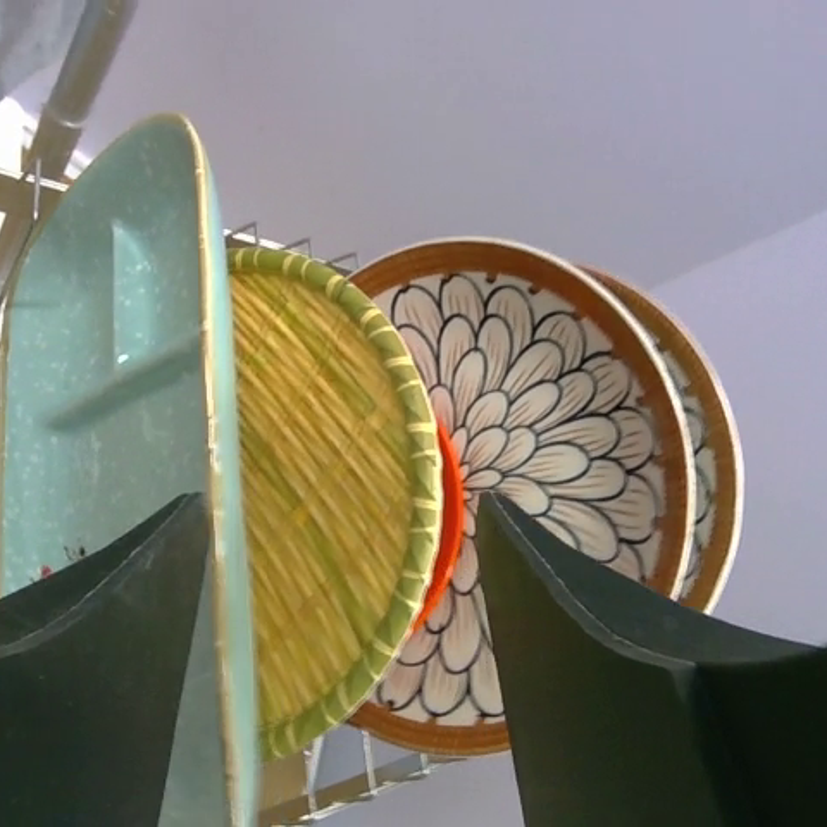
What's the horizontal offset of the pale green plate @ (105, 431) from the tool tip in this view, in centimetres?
From here, 8 cm left.
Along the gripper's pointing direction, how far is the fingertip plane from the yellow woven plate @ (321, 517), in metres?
Approx. 0.04 m.
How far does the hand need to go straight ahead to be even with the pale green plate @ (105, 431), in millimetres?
Approximately 63 mm.
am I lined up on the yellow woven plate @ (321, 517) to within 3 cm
No
